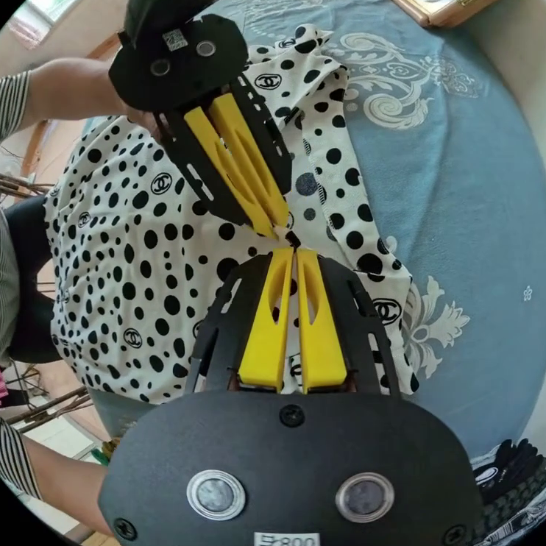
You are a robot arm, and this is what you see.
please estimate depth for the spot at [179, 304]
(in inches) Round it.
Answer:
10 inches, roughly.
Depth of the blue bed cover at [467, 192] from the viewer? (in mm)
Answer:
I'd estimate 170 millimeters.
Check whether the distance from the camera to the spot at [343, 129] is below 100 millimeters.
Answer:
no
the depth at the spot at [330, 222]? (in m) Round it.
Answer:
Looks like 0.21 meters.
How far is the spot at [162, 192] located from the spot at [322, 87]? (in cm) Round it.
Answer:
It comes to 26 centimeters.
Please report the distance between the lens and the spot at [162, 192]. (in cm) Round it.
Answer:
25 centimeters from the camera.
